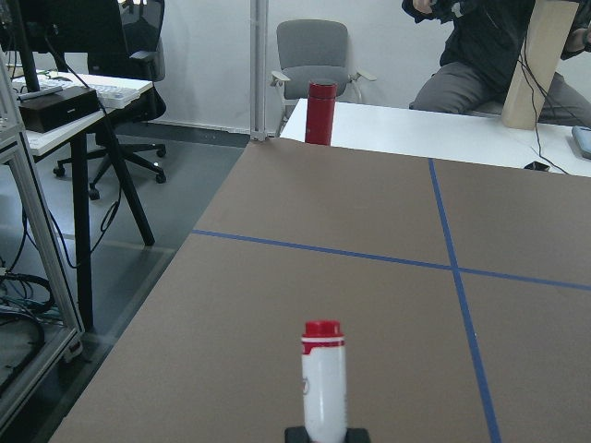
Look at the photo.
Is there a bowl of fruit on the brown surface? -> No
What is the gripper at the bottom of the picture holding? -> A white cylinder with a red cap
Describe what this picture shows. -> A gripper holds a white, red-capped cylinder over a brown tabletop marked with blue lines, with a dark red cylinder, office chairs, a desk and a seated person in the background.
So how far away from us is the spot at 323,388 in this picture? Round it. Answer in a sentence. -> I'd estimate 15cm.
